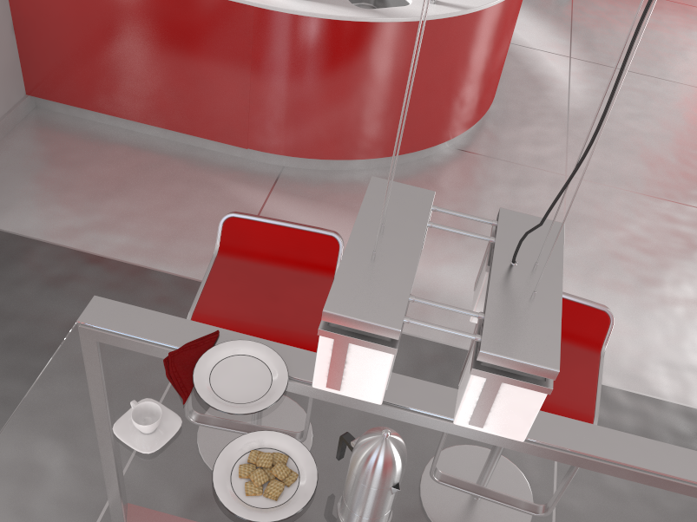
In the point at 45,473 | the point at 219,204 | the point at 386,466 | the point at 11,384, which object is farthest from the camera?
the point at 219,204

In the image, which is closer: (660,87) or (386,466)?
(386,466)

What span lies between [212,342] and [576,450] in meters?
0.88

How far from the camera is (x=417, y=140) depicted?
410 centimetres

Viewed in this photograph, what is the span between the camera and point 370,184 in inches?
45.6

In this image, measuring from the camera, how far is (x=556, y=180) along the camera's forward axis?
4.29 m

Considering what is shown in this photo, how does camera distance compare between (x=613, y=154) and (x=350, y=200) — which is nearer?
(x=350, y=200)

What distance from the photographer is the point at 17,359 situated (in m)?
2.96

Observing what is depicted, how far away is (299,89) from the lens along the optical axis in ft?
12.2

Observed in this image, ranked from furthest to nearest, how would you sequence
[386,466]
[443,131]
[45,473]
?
[443,131], [45,473], [386,466]

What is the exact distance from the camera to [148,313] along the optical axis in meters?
1.88

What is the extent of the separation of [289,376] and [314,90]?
2208 mm

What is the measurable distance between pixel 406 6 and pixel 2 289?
2182 millimetres

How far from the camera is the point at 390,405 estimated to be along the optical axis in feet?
5.80

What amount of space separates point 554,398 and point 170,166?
2466 millimetres

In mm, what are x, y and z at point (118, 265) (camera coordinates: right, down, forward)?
(-999, 21, 3385)

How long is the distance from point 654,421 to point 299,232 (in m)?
1.74

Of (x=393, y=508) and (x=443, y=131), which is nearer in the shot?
(x=393, y=508)

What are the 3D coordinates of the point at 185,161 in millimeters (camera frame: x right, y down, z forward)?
(-835, -509, 3987)

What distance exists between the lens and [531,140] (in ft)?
15.0

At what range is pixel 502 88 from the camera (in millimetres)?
4989

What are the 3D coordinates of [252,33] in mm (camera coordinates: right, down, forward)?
(-439, -1040, 3552)

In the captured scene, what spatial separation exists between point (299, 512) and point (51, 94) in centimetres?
319
